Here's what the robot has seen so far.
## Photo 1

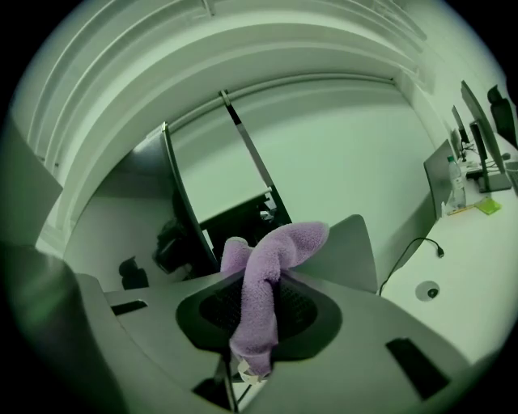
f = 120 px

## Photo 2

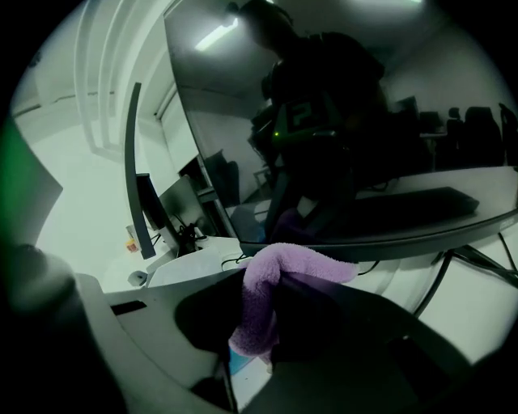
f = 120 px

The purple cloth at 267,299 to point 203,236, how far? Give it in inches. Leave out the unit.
18.1
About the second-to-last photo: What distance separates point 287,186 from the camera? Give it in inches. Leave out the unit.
20.9
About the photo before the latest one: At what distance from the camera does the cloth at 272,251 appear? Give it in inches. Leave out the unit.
3.9
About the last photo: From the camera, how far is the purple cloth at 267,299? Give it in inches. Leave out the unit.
3.2
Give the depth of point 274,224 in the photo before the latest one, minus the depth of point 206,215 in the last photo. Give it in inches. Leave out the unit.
4.4
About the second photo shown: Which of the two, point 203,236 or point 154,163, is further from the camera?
point 154,163
